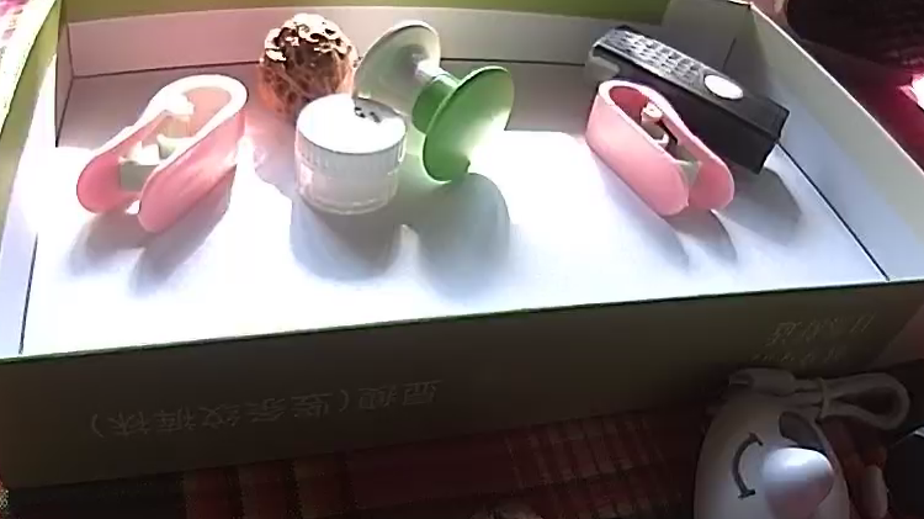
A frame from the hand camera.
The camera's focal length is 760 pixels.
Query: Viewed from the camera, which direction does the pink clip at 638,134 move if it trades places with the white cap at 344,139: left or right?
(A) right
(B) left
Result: B
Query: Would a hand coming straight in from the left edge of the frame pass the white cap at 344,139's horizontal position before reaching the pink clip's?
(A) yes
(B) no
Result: A
